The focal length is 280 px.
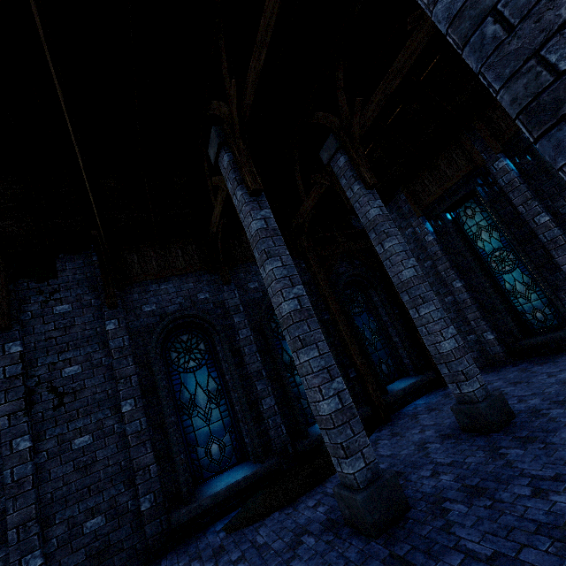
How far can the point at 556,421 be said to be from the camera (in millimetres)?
4652

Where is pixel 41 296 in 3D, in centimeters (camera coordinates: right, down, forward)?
(-570, 32, 666)

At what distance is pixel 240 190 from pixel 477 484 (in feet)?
19.4

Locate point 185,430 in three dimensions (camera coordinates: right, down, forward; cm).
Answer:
(-239, 360, 693)

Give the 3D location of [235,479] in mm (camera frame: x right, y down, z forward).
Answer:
(-1049, 4365, 6277)

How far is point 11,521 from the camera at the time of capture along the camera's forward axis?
5.01 metres

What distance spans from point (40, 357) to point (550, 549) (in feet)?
28.1

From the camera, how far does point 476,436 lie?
5.24 meters

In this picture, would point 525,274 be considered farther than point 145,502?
Yes

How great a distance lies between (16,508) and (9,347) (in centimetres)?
303

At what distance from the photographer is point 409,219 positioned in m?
11.1

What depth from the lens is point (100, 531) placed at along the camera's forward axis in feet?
17.7

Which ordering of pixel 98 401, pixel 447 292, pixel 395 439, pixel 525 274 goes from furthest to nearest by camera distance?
pixel 447 292, pixel 525 274, pixel 395 439, pixel 98 401

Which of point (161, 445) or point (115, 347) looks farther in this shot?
point (115, 347)

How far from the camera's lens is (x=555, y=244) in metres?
7.53

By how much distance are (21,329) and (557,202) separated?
13.5 meters

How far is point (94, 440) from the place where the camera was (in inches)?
233

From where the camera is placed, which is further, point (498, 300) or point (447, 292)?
point (447, 292)

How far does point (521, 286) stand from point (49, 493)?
42.4 feet

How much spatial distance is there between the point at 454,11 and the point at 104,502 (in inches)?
337

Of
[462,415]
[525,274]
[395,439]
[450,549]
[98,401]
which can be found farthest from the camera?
[525,274]

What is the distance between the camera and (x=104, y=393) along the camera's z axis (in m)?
6.33

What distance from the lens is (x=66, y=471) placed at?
18.3ft
